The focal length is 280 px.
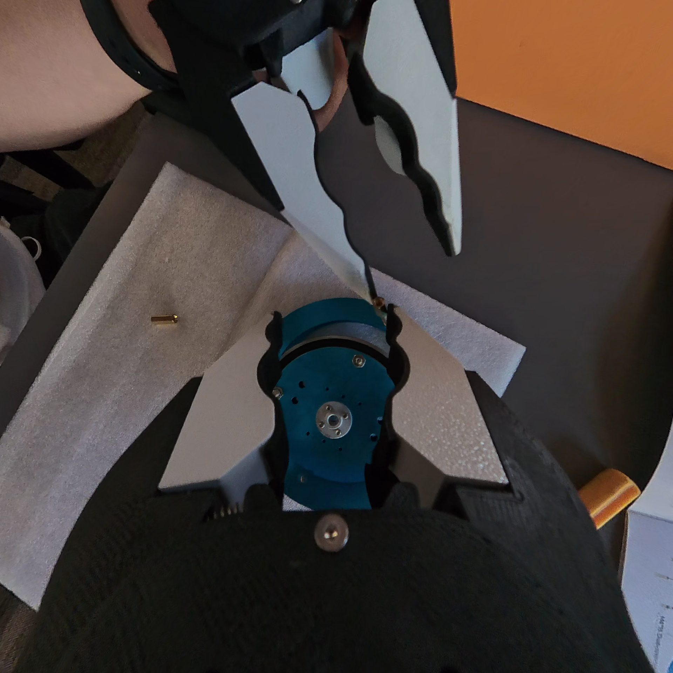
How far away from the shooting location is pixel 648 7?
12.3cm

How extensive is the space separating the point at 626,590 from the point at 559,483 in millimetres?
197

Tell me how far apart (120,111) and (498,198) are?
28.2 centimetres

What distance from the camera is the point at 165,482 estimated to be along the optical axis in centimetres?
6.2

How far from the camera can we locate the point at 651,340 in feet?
0.578

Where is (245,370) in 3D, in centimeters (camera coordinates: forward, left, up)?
(9.4, 3.0, -1.1)

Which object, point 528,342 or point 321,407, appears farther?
point 528,342

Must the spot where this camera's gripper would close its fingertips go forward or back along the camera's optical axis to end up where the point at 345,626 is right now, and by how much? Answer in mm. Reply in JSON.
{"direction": "back", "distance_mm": 113}

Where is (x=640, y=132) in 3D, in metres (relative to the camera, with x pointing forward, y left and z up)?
(0.170, -0.183, 0.123)

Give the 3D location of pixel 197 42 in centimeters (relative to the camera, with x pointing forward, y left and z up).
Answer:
(9.6, 4.7, 10.0)

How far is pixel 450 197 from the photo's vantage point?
0.127 meters

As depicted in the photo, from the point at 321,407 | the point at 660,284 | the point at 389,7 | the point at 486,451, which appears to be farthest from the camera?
the point at 660,284

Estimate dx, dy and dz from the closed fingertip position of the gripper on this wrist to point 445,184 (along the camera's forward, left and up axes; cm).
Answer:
(-2.8, -5.0, 5.4)

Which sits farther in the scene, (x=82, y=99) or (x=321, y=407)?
(x=82, y=99)

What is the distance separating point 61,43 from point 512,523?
1.041ft

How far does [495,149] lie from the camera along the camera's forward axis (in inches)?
7.63

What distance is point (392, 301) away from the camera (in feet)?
0.617

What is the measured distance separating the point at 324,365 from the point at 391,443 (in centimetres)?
9.4

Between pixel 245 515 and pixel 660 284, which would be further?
pixel 660 284

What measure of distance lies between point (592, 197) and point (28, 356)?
407 mm

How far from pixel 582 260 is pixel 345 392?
17.6 centimetres

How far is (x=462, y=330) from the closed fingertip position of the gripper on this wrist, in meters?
0.089

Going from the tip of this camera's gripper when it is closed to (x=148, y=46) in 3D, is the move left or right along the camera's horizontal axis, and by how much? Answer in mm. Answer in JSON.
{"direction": "left", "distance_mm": 99}

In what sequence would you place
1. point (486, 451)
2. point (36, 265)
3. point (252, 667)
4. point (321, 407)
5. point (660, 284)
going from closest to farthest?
point (252, 667)
point (486, 451)
point (321, 407)
point (660, 284)
point (36, 265)

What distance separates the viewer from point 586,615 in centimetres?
4.4

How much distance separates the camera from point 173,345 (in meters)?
0.195

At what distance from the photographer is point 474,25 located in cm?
15.5
